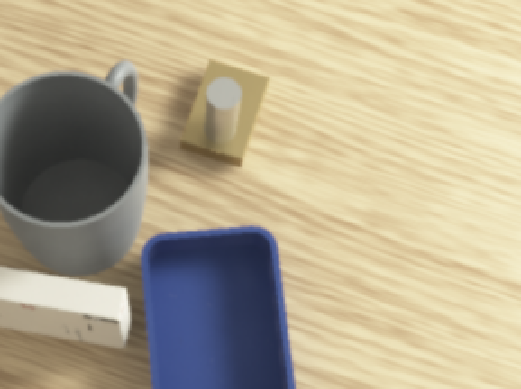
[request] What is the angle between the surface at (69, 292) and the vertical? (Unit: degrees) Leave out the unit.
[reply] 90
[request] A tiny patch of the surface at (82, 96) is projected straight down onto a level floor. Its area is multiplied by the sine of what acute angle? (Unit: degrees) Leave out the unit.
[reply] 1
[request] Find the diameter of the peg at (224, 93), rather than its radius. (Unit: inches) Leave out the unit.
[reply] 0.9
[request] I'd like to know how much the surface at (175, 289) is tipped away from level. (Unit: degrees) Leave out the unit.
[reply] 0
